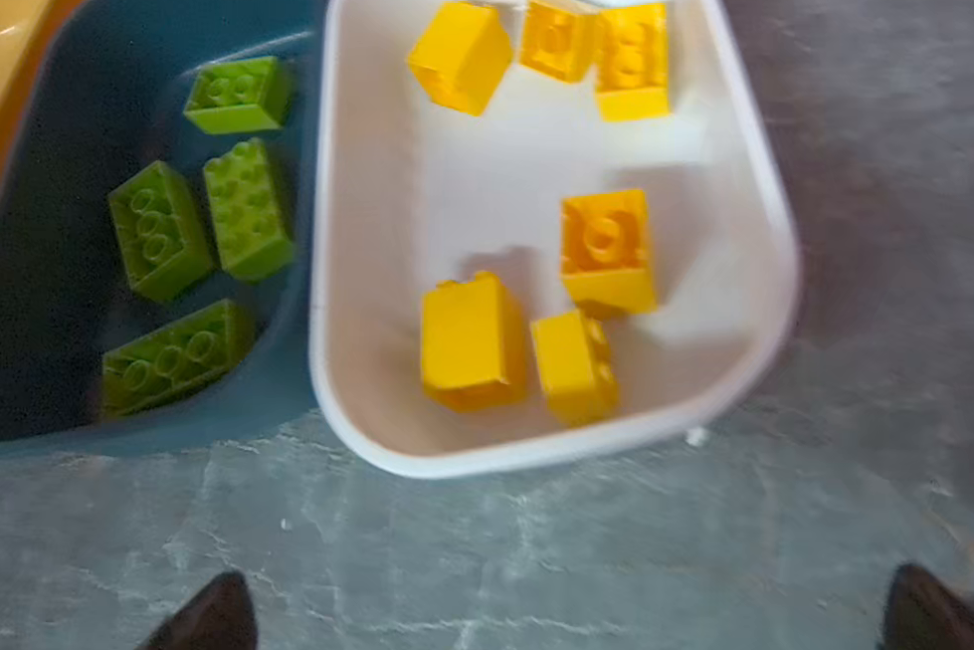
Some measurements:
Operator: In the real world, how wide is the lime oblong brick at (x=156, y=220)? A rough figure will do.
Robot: 4 cm
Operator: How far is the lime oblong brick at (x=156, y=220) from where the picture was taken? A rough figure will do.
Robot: 34 cm
